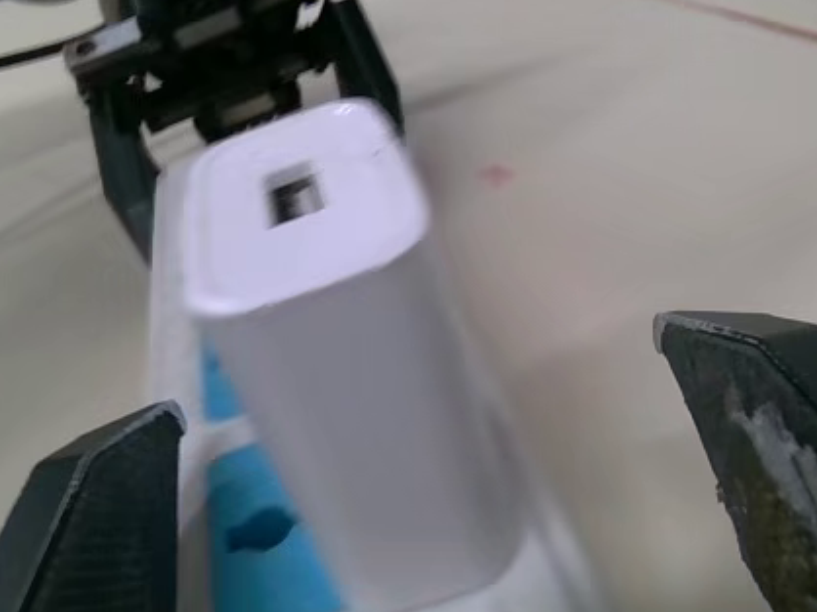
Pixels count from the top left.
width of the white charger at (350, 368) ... 2.3 cm
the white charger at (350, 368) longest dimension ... 6.5 cm
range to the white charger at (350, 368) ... 7.5 cm
